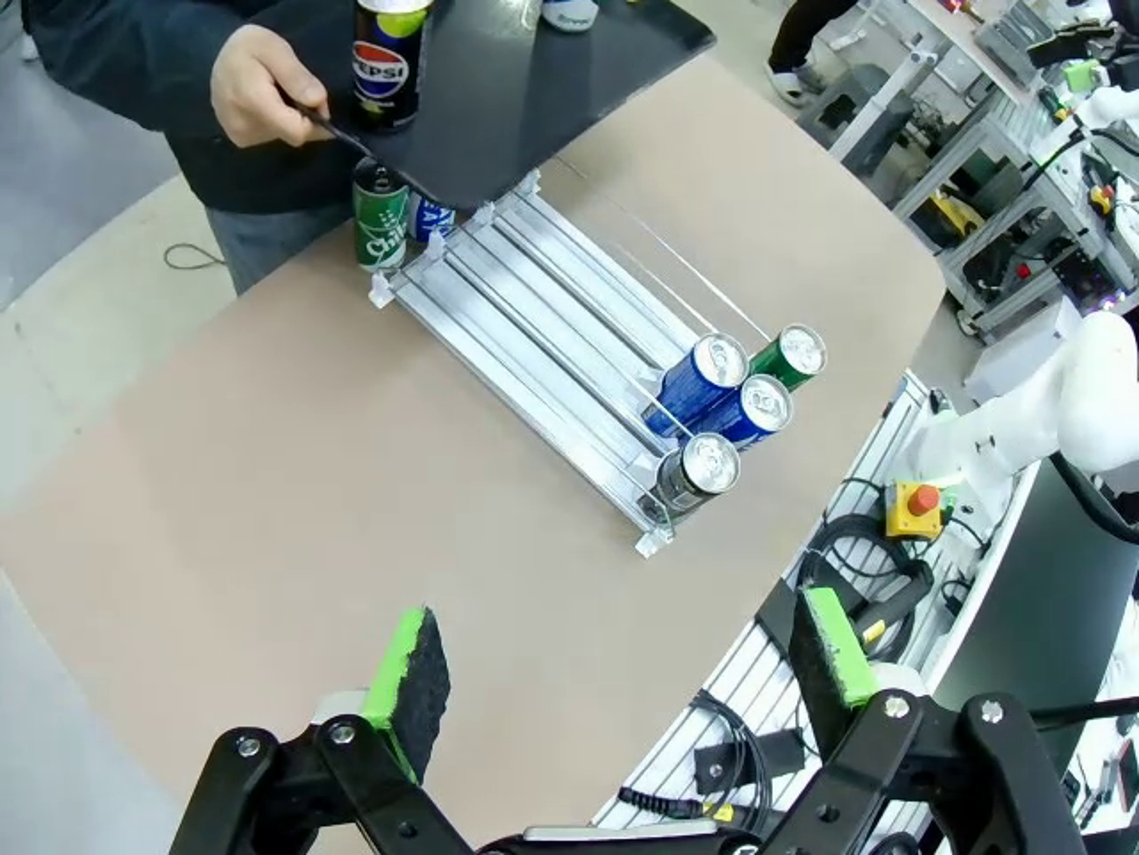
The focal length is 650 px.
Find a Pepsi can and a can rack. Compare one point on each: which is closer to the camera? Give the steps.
Pepsi can: at (714, 366), depth ≈ 53.5 cm
Can rack: at (527, 301), depth ≈ 66.2 cm
Depths: 53.5 < 66.2
Closer: Pepsi can
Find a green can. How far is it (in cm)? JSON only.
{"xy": [792, 357], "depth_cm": 55.9}
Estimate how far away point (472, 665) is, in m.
0.538
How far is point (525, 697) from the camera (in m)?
0.541
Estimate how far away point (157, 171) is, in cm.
154.0
